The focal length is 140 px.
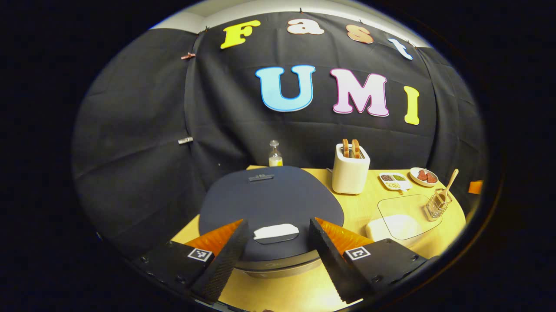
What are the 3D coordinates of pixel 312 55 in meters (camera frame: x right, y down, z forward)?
(0.198, -0.654, 0.550)

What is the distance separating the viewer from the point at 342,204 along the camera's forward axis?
1.410 feet

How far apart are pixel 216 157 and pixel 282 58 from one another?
808 millimetres

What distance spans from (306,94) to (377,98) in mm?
419

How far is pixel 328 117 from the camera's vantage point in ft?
2.181

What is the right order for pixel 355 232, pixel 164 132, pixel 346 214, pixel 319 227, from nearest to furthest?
pixel 319 227 → pixel 355 232 → pixel 346 214 → pixel 164 132

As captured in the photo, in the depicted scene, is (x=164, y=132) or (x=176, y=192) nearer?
(x=164, y=132)

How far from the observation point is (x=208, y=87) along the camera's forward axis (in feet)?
2.320

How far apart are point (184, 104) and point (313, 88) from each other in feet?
2.666

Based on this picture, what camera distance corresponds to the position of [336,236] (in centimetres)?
9.6

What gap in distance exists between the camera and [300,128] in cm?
70.8

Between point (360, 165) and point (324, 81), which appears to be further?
point (324, 81)

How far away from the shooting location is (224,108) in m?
0.740

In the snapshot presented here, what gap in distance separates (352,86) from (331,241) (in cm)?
79.4

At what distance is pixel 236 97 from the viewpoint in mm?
711

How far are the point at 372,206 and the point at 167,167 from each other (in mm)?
1007

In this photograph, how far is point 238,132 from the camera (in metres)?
0.772

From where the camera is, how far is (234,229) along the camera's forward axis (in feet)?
0.386

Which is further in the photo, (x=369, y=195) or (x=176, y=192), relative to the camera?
(x=176, y=192)

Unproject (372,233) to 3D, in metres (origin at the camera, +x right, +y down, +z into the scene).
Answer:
(0.252, 0.229, 0.249)

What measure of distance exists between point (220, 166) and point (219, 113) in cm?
38.9

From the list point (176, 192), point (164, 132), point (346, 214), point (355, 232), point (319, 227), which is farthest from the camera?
point (176, 192)

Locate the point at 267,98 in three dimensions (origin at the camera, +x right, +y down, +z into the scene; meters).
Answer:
(-0.055, -0.366, 0.688)
